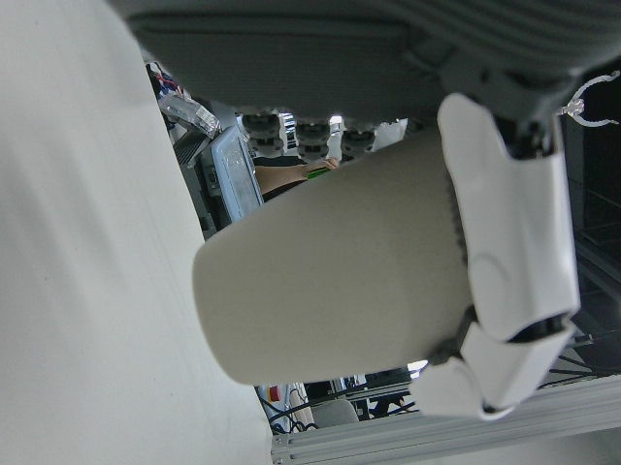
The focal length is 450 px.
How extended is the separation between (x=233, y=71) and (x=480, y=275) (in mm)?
59

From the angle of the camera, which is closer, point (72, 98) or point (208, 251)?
point (208, 251)

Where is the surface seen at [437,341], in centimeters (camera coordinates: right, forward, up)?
(2.9, 10.5, -2.6)

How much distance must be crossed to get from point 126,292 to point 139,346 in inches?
1.69

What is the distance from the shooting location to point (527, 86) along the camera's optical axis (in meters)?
0.066

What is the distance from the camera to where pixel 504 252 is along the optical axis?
0.256 ft

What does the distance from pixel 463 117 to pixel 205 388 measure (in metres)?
0.433

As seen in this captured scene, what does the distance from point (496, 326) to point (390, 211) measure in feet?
0.114

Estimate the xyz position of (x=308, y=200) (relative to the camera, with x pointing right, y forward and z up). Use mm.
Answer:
(-1, 115, 8)

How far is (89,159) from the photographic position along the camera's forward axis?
1.078ft

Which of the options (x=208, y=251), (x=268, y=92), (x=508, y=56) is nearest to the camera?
(x=508, y=56)

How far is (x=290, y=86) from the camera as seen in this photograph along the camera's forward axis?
0.081 m

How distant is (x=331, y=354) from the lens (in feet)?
0.367

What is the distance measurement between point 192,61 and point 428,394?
0.098 metres

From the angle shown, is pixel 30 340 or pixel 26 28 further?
pixel 26 28

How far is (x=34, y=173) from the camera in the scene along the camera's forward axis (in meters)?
0.266

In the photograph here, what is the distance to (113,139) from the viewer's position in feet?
1.213

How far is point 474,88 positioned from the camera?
2.81 inches

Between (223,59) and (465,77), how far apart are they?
0.041 m

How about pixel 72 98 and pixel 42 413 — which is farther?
pixel 72 98

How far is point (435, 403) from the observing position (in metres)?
0.117

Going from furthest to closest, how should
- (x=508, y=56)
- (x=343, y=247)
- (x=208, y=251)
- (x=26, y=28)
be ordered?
(x=26, y=28)
(x=208, y=251)
(x=343, y=247)
(x=508, y=56)

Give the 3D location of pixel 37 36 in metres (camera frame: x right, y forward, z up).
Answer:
(-0.182, 0.296, 0.129)
